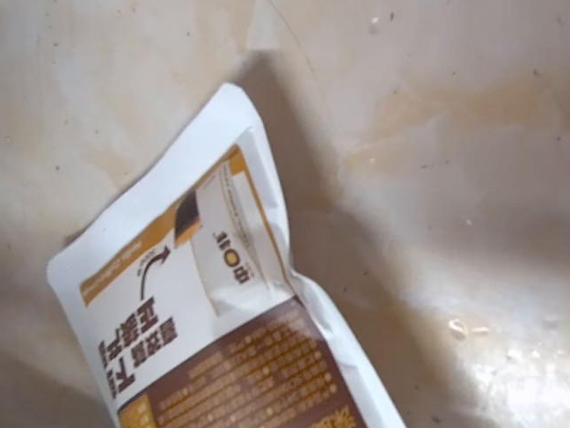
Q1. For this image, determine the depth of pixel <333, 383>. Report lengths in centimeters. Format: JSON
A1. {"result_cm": 13.9}

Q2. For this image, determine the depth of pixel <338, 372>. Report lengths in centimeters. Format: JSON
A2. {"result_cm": 13.8}

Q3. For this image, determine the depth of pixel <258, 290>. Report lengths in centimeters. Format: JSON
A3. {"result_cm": 14.5}

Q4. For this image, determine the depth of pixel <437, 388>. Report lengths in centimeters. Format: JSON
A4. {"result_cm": 14.8}

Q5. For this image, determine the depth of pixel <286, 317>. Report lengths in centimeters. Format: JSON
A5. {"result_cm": 14.2}

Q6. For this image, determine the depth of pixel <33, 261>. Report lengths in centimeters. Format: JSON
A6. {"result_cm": 22.0}

